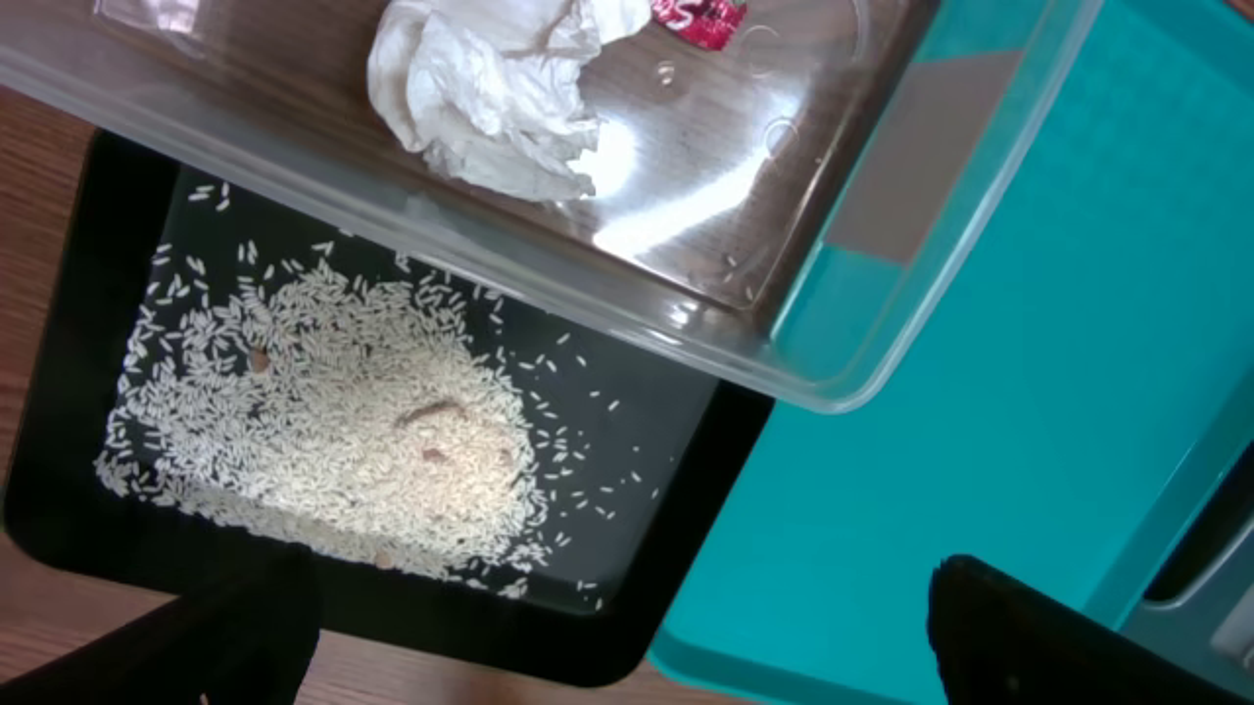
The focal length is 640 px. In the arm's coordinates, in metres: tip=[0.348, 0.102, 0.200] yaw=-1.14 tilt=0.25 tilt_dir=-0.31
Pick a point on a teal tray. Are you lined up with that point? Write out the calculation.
Teal tray: at (1039, 451)
Spot straight below the gripper: (550, 308)
Gap right in the image ~ 0.276 m
Gap up in the image ~ -0.088 m
Image right, in the arm's axes = (cos(yaw), sin(yaw)) = (cos(-1.14), sin(-1.14)) = (0.418, -0.909)
Image up, in the arm's axes = (-sin(yaw), cos(yaw)) = (0.909, 0.418)
Move = gap right * image right + gap up * image up = 0.276 * (0.418, -0.909) + (-0.088) * (0.909, 0.418) = (0.035, -0.288) m
Target = tip + move = (0.348, 0.102) + (0.035, -0.288) = (0.383, -0.186) m
Distance to move = sqrt(0.035**2 + (-0.288)**2) = 0.290 m
Lined up (within 0.02 m)? 0.290 >= 0.02, so no
